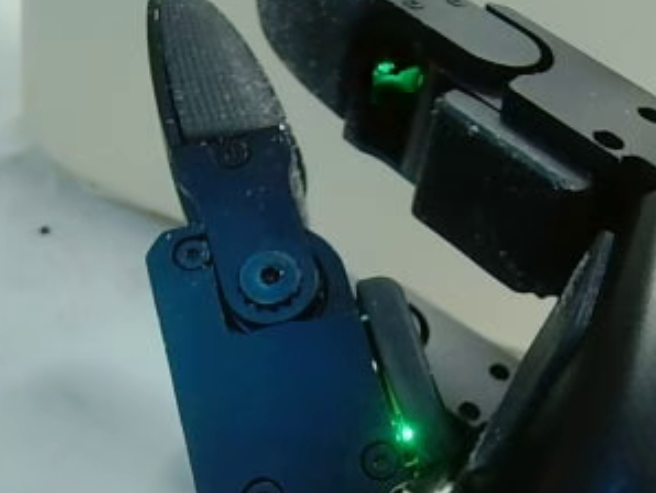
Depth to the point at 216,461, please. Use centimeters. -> It's roughly 7.3 centimeters from the lens.
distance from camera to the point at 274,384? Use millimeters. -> 75 millimeters from the camera.
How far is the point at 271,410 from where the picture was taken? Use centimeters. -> 7.4 centimeters or so.
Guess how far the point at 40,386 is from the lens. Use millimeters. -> Around 163 millimeters.
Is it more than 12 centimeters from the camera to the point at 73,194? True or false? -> true
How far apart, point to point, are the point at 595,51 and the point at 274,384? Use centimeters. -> It's about 13.5 centimeters.
